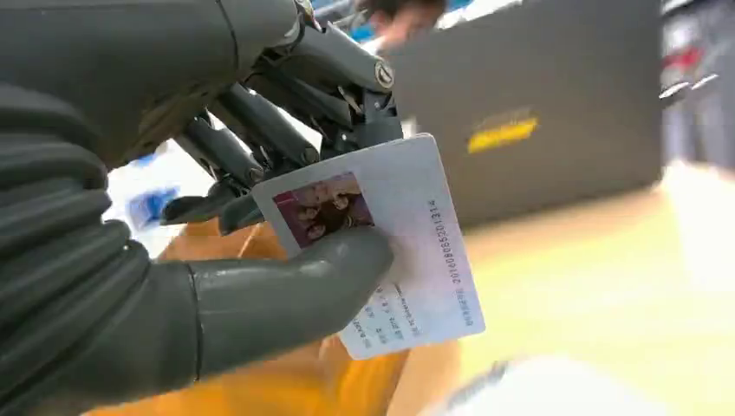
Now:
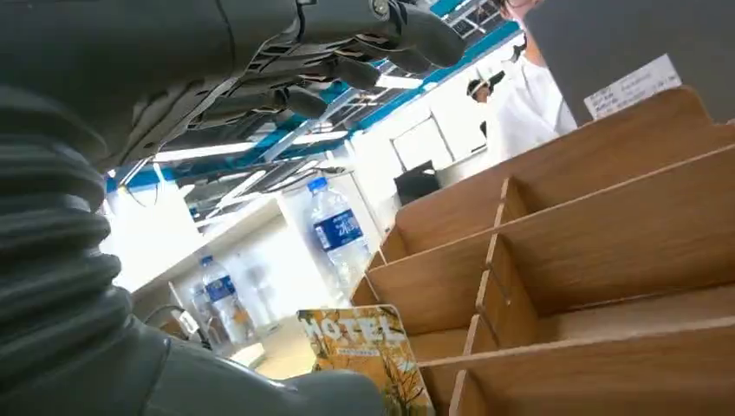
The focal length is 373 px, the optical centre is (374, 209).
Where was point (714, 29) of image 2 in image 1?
[432, 110]
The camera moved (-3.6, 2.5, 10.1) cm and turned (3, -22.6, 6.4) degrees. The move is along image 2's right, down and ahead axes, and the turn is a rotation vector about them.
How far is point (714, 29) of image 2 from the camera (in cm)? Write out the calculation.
In image 1: (432, 110)
Lens distortion: small
Corrected for the turn = (432, 110) rotated by (-3, 22.6, -6.4) degrees = (587, 102)
Disparity in x = 587 − 714 = -127 px
Pixels from centre = 587 − 374 = 213 px
Depth = (focal length × move right − pixels from centre × move ahead) ÷ disparity = (373 × (-3.6) − 213 × 10.1) ÷ (-127) = (-1342.8 − 2151.3) ÷ (-127) = -3494.1 ÷ (-127) = 27.5 cm
